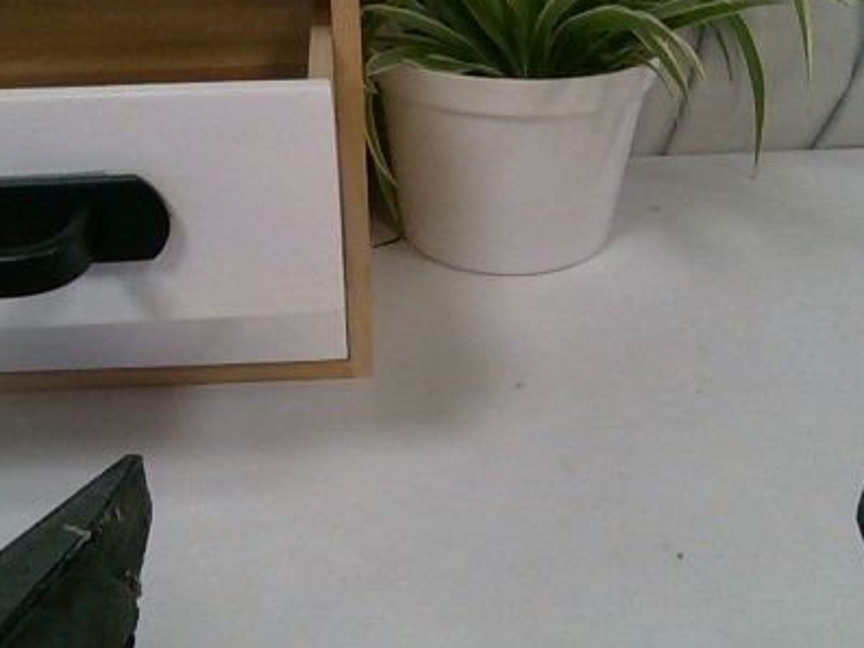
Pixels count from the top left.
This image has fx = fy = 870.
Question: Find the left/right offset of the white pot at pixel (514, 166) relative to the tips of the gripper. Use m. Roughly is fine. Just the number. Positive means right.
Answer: 0.05

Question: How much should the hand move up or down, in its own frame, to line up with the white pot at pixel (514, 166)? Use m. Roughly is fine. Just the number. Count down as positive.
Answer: 0.12

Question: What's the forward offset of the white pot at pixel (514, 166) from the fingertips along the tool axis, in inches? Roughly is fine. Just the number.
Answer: 15

